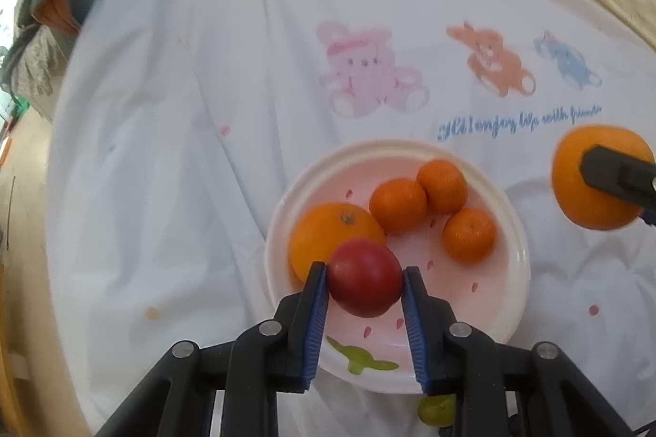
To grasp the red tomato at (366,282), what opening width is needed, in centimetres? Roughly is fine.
3 cm

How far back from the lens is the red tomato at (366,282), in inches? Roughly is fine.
4 in

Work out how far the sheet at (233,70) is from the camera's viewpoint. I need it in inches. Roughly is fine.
11 in

